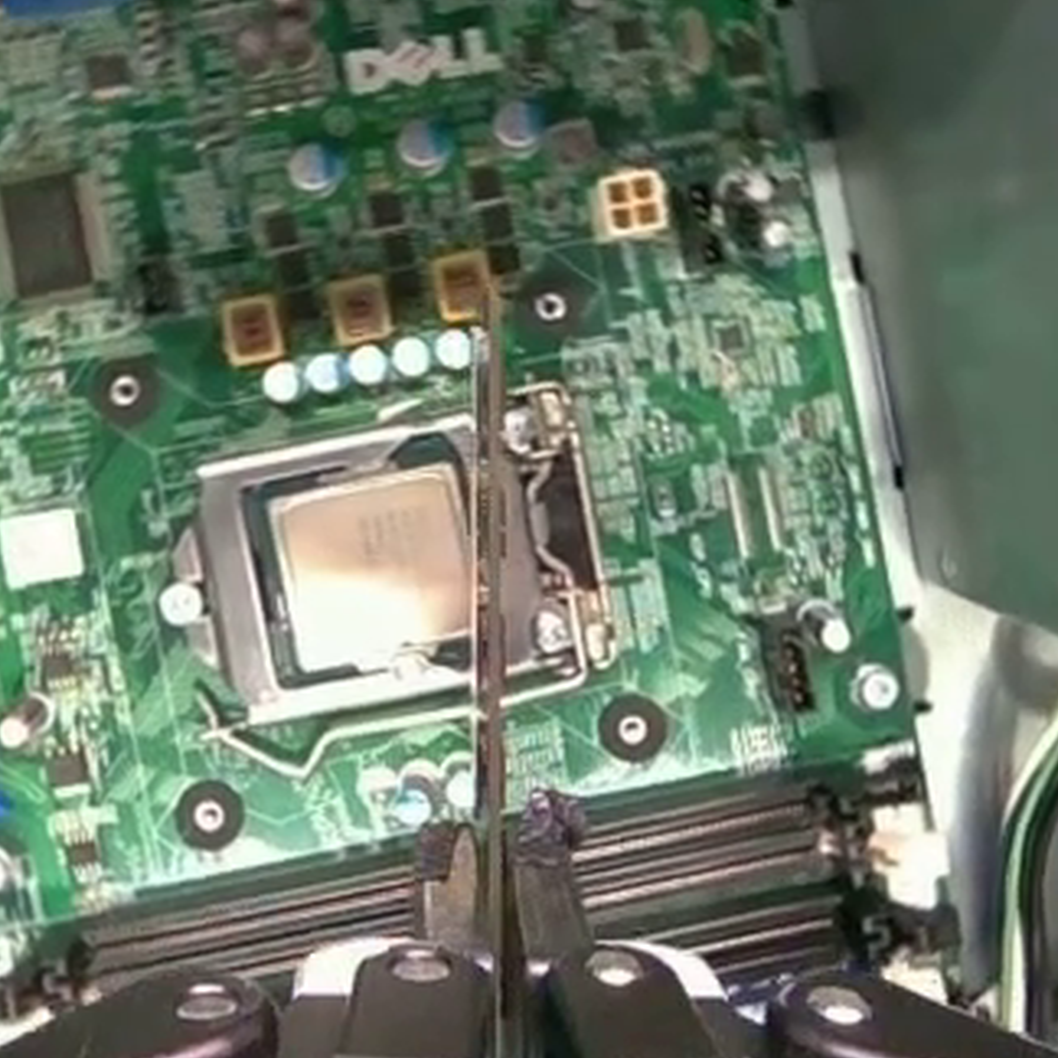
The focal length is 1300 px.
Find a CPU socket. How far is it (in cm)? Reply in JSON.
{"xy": [331, 550], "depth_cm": 22.0}
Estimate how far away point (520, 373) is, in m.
0.23
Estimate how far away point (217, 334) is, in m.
0.23
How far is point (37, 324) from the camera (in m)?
0.23
